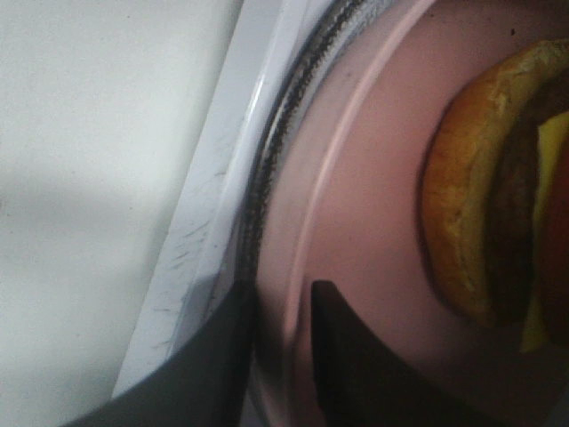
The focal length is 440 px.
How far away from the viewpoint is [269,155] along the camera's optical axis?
127 millimetres

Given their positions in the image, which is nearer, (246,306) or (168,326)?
(246,306)

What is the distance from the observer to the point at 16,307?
150mm

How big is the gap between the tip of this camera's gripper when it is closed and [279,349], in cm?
1.8

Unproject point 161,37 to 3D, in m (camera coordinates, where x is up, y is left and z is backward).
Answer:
(0.056, 0.044, -0.158)

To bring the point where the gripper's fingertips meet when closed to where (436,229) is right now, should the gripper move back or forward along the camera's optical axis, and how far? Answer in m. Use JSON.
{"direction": "forward", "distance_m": 0.033}

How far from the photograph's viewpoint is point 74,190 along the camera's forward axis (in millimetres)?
153

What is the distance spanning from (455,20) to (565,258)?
0.265ft

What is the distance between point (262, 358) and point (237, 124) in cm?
6.6

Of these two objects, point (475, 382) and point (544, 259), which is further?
point (475, 382)

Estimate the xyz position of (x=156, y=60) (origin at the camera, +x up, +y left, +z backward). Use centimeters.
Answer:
(4.9, 4.6, -15.9)

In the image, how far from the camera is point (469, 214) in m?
0.144

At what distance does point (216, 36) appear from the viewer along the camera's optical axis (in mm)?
169

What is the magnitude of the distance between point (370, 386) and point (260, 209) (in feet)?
0.212

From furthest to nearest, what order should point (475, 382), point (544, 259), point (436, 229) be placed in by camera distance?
point (475, 382), point (436, 229), point (544, 259)

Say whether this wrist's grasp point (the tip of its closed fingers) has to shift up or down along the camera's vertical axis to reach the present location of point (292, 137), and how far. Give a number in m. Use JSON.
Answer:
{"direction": "up", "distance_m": 0.048}

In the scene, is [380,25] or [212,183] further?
[212,183]

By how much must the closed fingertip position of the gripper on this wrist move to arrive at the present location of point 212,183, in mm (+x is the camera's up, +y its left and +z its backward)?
(35, 22, -15)

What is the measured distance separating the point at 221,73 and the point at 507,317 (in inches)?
5.12

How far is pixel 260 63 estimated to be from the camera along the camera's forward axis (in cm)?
13.0

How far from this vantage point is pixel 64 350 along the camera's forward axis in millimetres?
161

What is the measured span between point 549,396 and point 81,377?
20.2cm

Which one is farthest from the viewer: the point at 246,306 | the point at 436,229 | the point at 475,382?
the point at 475,382

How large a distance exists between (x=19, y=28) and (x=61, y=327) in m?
0.100

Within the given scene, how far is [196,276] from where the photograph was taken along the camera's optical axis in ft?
0.430

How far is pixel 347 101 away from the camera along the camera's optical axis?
0.101 meters

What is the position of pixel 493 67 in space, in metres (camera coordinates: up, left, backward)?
(0.045, -0.073, -0.156)
